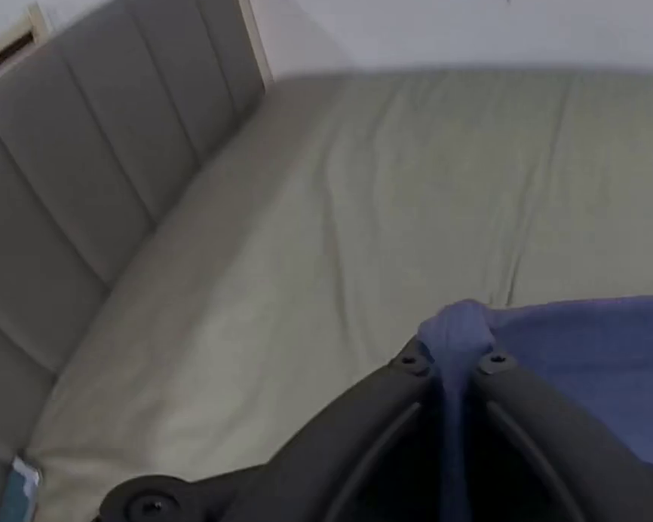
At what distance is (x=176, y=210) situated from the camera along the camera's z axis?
2.475 feet

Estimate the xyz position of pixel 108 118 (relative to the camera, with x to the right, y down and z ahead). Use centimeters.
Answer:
(-35.7, -19.8, 61.5)

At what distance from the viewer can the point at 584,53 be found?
703 millimetres

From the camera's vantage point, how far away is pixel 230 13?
2.689ft

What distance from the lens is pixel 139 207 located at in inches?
27.73

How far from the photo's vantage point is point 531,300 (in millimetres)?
447

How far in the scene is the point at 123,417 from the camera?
19.99 inches

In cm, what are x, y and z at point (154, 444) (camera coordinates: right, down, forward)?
(-21.3, 22.2, 47.5)

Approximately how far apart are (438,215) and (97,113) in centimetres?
53.8

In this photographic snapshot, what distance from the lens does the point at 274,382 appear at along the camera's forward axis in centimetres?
48.8

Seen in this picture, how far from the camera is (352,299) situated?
0.53 meters

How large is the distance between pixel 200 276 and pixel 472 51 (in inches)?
27.71

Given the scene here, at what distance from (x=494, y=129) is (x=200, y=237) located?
51.9 cm

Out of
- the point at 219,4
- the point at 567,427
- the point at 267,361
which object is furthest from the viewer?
the point at 219,4

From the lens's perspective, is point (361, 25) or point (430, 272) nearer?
point (430, 272)

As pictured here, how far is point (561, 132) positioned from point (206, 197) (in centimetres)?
62.3

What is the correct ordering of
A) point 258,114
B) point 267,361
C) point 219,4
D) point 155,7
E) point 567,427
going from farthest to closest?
point 258,114
point 219,4
point 155,7
point 267,361
point 567,427

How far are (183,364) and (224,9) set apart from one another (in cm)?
69.7

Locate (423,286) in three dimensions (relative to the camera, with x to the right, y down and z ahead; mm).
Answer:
(114, 32, 508)

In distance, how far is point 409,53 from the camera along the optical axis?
2.838ft

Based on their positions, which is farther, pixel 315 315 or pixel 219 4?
pixel 219 4

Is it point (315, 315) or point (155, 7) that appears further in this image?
point (155, 7)

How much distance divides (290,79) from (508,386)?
3.359 feet
